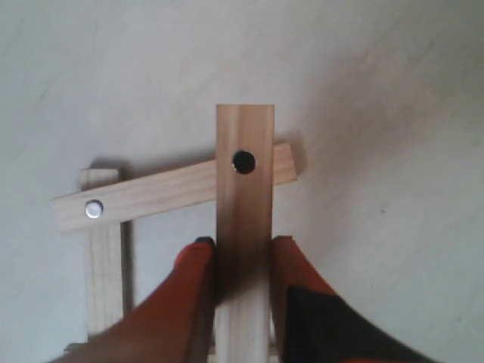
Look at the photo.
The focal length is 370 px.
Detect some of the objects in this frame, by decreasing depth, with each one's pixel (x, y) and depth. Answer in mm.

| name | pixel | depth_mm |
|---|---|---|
| wooden strip | [103, 247] | 180 |
| wooden strip | [169, 190] | 170 |

